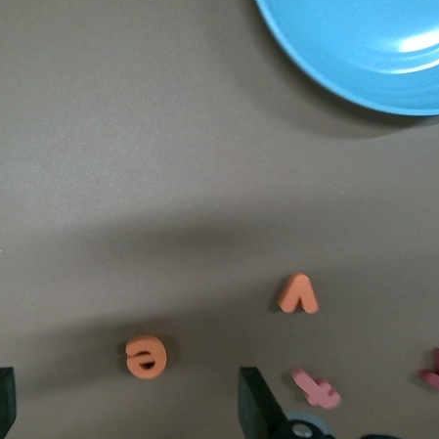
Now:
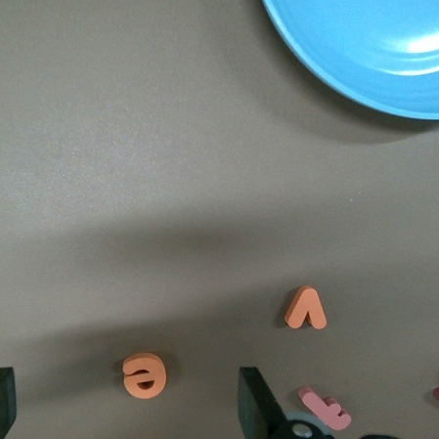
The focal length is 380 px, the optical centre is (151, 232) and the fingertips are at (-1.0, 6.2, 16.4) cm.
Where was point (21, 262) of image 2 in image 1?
[30, 250]
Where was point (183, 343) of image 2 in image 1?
[183, 328]
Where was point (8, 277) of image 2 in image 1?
[17, 265]
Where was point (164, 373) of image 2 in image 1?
[165, 354]
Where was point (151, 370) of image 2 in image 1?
[152, 352]
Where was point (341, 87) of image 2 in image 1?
[331, 85]
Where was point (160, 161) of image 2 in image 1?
[161, 155]
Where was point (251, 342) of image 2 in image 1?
[247, 326]
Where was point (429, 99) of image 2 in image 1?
[415, 96]
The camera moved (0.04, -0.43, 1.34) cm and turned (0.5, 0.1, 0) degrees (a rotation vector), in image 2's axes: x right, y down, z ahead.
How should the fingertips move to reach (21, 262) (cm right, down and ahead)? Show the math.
Match in image 1: (30, 250)
Lens distortion: small
With the camera's turn undone = (30, 250) rotated by (-0.5, -0.1, 0) degrees = (29, 253)
Shift in y = 253 - 262 = -9 px, too small to triangulate
Estimated depth ≈ 22.1 cm
Right of the camera = (x - centre x) * depth / focal length = (21 - 151) * 22.1 / 380 = -7.6 cm
Down from the camera = (y - centre y) * depth / focal length = (262 - 232) * 22.1 / 380 = 1.7 cm
From the fingertips = (right, down, depth) - fingertips = (-7.6, 1.7, 22.1) - (-1.0, 6.2, 16.4) = (-6.6, -4.5, 5.7) cm
Between the fingers? no
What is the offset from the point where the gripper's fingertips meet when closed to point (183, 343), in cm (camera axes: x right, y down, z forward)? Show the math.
Match in image 1: (183, 328)
Lens distortion: small, but there's too little parallax to triangulate reliably
Estimated depth ≈ 22.7 cm
Right of the camera = (x - centre x) * depth / focal length = (183 - 151) * 22.7 / 380 = 1.9 cm
Down from the camera = (y - centre y) * depth / focal length = (343 - 232) * 22.7 / 380 = 6.6 cm
From the fingertips = (right, down, depth) - fingertips = (1.9, 6.6, 22.7) - (-1.0, 6.2, 16.4) = (2.9, 0.4, 6.3) cm
Between the fingers? no
